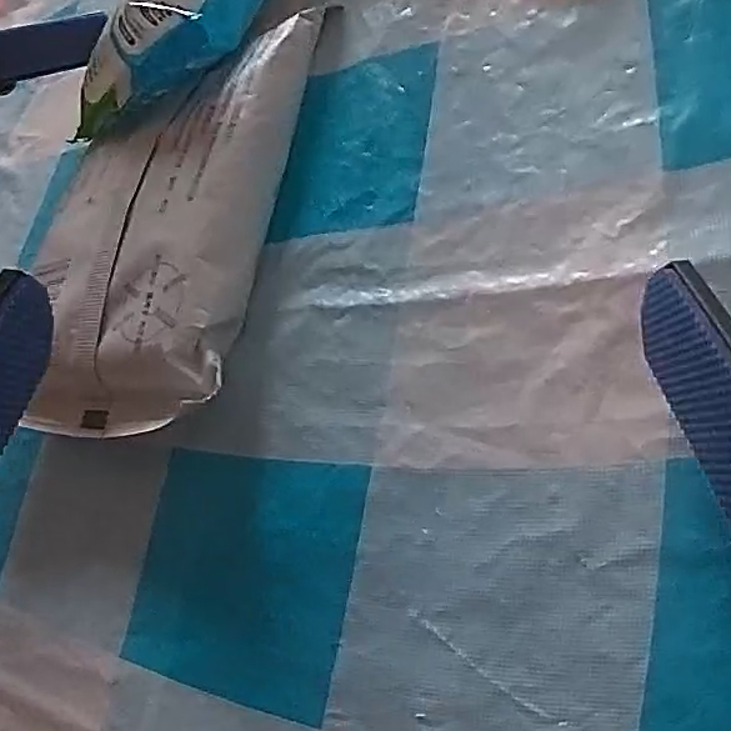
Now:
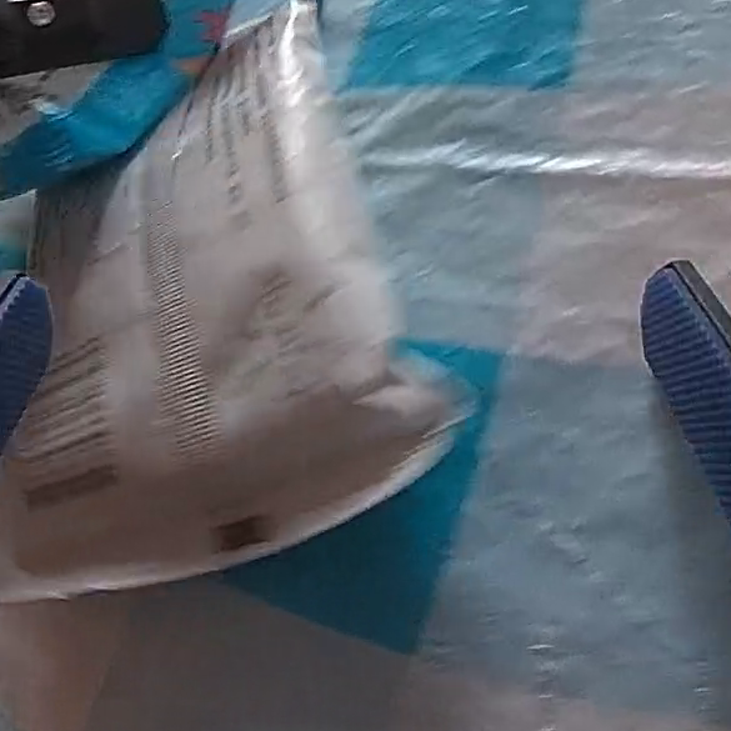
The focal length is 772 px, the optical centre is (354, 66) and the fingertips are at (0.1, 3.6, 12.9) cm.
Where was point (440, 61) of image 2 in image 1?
[306, 213]
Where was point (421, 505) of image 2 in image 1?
[316, 603]
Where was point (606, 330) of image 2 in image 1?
[453, 439]
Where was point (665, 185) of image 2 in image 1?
[496, 300]
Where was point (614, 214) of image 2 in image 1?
[454, 333]
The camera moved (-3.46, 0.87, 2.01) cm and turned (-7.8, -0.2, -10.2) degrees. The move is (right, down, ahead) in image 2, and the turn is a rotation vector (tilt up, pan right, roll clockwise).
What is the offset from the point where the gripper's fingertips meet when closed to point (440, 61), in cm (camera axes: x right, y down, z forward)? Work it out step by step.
Match in image 1: (306, 213)
Lens distortion: small
Corrected for the turn = (306, 213) rotated by (7.8, 0.2, 10.2) degrees = (294, 96)
Shift in x = 294 - 440 = -146 px
Pixels from centre = 294 - 354 = -60 px
Depth = (focal length × move right - pixels from centre × move ahead) / shift = (772 × (-3.46) - (-60) × 2.01) / (-146) = (-2671.12 - (-120.6)) / (-146) = -2550.52 / (-146) = 17.5 cm
Right of the camera = (x - centre x) × depth / focal length = (440 - 354) × 17.5 / 772 = 1.9 cm
Down from the camera = (y - centre y) × depth / focal length = (61 - 66) × 17.5 / 772 = -0.1 cm
Offset = (right, down, depth) - fingertips = (1.9, -0.1, 17.5) - (0.1, 3.6, 12.9) = (1.8, -3.7, 4.6) cm
Between the fingers? no
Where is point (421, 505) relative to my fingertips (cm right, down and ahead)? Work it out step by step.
Match in image 1: (316, 603)
Lens distortion: too large to triangulate
Depth by eye ≈ 11.3 cm
Right of the camera ≈ 1.1 cm
Down from the camera ≈ 7.3 cm
Offset = (right, down, depth) - fingertips = (1.1, 7.3, 11.3) - (0.1, 3.6, 12.9) = (1.0, 3.7, -1.6) cm
Between the fingers? no
